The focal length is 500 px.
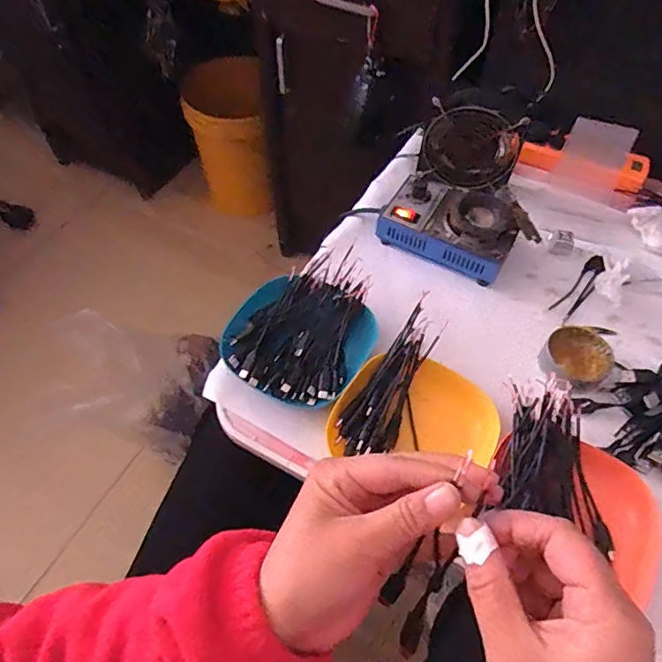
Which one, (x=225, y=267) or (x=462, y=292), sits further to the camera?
(x=225, y=267)

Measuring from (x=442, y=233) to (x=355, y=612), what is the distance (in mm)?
416

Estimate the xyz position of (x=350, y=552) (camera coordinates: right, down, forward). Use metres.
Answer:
(0.010, 0.111, 0.253)

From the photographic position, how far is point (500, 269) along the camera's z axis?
587mm

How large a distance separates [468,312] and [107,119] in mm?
1355

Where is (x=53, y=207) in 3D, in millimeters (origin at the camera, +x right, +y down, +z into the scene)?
(-762, -338, 1383)

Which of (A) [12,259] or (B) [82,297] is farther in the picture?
(B) [82,297]

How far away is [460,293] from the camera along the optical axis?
57.6 cm

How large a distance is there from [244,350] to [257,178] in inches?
41.28

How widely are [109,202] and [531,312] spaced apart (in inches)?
51.10

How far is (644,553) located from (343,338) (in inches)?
12.26

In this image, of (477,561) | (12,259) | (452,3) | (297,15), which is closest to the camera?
(477,561)

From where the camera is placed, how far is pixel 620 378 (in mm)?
495

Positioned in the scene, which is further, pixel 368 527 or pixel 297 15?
pixel 297 15

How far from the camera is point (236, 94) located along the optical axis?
4.416ft

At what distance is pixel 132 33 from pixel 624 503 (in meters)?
1.34

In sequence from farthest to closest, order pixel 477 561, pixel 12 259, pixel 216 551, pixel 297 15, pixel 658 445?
pixel 12 259 → pixel 297 15 → pixel 658 445 → pixel 216 551 → pixel 477 561

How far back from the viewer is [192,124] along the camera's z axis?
1324mm

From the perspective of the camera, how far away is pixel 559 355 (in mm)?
516

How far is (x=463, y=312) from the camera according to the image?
0.56 meters

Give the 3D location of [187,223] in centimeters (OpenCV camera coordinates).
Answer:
(-44.7, -33.4, 156.9)

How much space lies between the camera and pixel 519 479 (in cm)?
41.4

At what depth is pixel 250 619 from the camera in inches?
9.63
